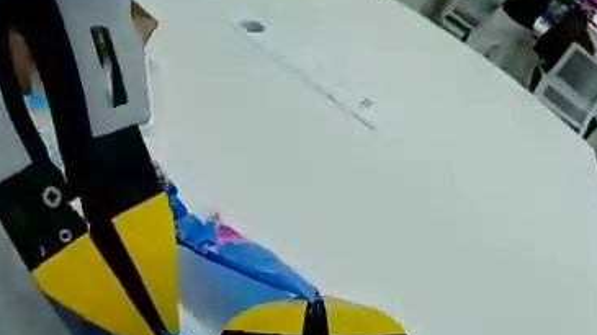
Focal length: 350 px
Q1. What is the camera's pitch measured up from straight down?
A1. About 46°

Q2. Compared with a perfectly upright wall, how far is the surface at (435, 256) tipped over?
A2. About 90°

